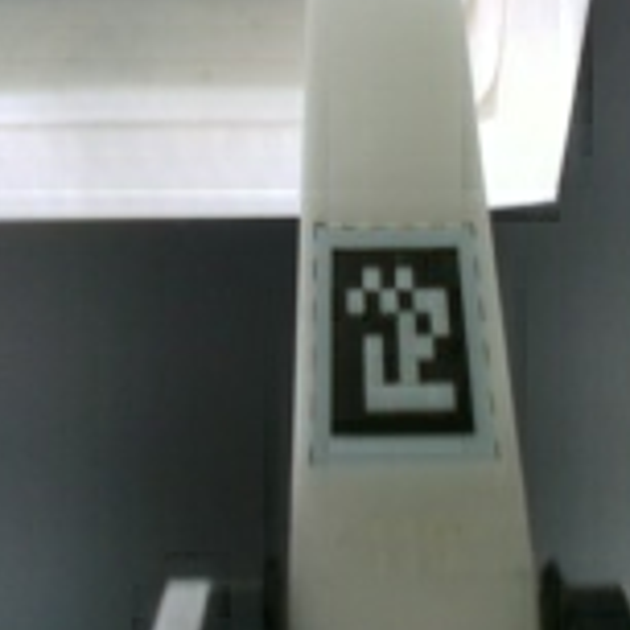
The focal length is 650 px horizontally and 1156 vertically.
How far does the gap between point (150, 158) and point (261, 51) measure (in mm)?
37

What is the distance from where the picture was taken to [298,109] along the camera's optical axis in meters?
0.18

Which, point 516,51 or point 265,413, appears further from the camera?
point 265,413

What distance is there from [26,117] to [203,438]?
0.13 m

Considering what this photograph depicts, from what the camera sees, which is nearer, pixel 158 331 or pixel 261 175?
pixel 261 175

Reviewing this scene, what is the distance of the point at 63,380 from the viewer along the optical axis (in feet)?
0.95

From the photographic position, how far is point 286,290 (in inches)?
10.08

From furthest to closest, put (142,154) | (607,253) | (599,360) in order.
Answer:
(599,360) → (607,253) → (142,154)

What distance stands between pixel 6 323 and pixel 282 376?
111 millimetres

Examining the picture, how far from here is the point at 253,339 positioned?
0.27m

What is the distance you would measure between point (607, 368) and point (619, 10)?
0.10 m

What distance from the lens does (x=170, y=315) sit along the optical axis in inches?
10.50

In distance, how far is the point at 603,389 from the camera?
271 mm

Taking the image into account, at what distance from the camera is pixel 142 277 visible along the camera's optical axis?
0.26m

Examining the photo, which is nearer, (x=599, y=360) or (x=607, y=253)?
(x=607, y=253)

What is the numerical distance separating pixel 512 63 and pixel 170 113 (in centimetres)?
9.4

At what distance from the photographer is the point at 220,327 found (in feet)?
0.88

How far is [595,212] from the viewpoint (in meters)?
0.23

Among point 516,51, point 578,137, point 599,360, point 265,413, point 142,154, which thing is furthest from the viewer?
point 265,413

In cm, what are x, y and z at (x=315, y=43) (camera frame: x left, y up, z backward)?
(0.0, 2.4, -10.3)

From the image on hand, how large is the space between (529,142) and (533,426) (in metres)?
0.13

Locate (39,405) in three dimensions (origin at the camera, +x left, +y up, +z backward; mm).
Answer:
(121, -22, -300)

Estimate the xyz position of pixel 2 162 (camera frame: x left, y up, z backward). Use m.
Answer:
(0.090, 0.025, -0.197)
